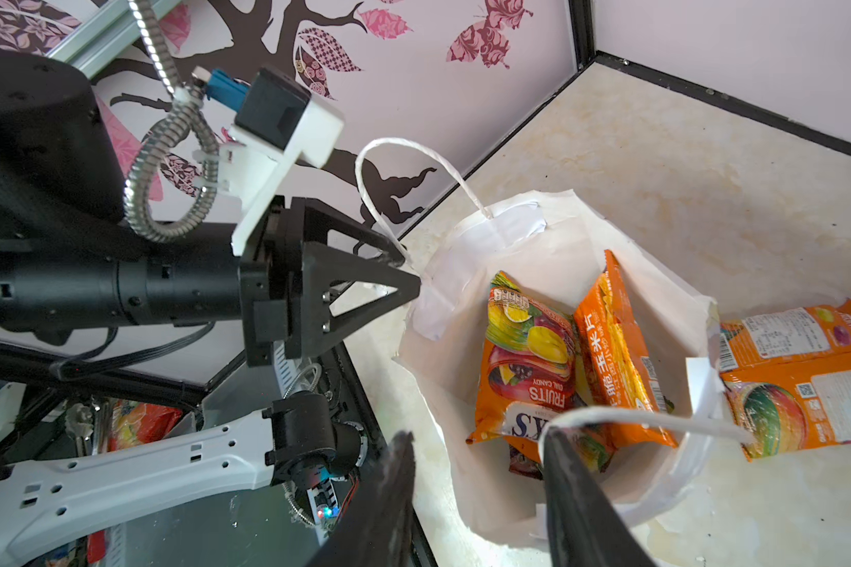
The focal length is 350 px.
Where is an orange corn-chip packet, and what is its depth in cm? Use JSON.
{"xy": [803, 333], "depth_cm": 34.9}
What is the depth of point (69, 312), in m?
0.17
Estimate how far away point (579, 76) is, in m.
0.71
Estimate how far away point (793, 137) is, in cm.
48.3
